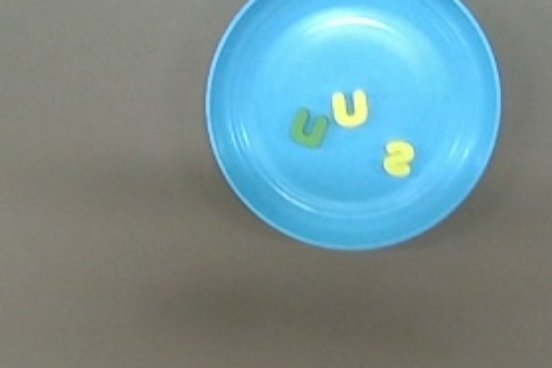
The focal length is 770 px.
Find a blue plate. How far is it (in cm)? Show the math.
Location: (355, 93)
Edges: (206, 103), (499, 103)
Size in pixels = 499 - 206 = 293 px
Actual size ≈ 19.6 cm
Distance = focal length · actual size / size in pixels = 770 · 19.6 / 293 = 51.5 cm
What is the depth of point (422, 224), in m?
0.532
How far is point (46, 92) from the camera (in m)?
0.552
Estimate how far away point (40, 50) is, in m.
0.545
